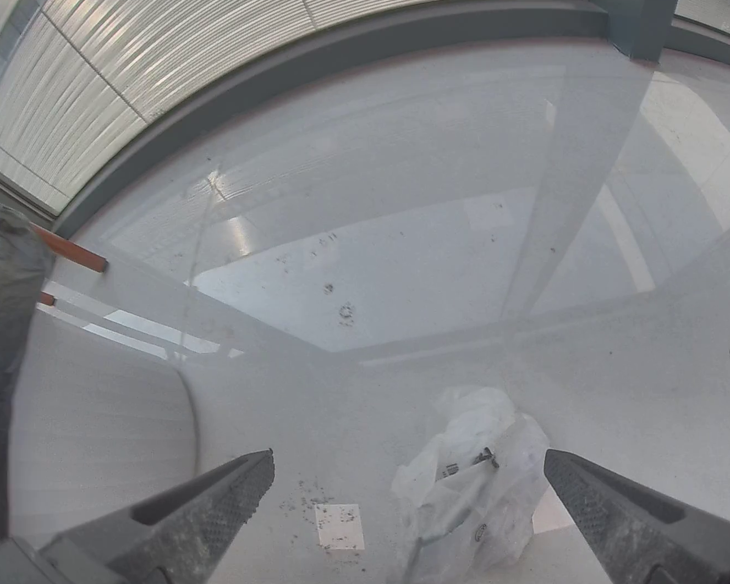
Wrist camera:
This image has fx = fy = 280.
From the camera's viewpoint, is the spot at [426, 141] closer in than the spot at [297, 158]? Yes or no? Yes.
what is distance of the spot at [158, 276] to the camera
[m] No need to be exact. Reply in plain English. It's roughly 0.38m from the lens.
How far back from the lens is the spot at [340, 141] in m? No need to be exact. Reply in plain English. Looks like 0.35m.
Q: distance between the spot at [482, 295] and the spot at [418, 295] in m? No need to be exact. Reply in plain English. 0.05m
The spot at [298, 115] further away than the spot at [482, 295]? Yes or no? Yes.
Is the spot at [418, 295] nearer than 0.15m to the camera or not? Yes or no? No.
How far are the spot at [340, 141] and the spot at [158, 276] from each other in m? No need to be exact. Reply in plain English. The distance is about 0.32m.
